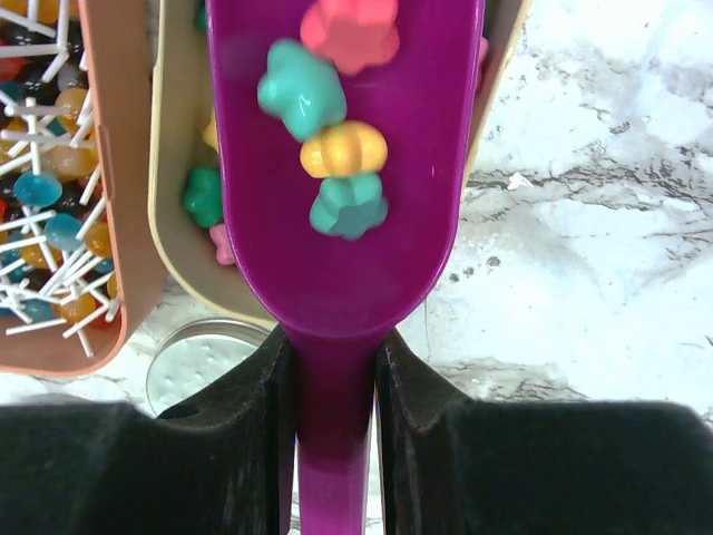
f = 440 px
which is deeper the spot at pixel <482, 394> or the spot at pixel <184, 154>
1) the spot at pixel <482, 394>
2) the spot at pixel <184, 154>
1
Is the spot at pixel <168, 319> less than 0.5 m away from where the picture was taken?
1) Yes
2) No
1
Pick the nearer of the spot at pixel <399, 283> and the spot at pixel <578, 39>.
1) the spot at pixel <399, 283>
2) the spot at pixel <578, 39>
1
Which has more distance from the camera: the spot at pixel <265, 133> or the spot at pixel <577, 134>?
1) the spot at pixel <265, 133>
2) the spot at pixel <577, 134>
2
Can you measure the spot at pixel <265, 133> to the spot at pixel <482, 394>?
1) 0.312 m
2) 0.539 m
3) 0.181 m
3
